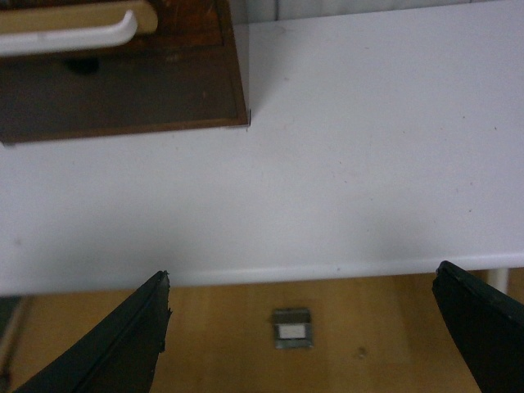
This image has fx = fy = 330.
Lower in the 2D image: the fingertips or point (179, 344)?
point (179, 344)
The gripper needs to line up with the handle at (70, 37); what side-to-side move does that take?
left 18.4 cm
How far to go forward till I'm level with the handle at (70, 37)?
25.2 cm
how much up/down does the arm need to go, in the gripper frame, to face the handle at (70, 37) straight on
up 5.1 cm
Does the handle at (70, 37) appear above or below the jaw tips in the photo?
above
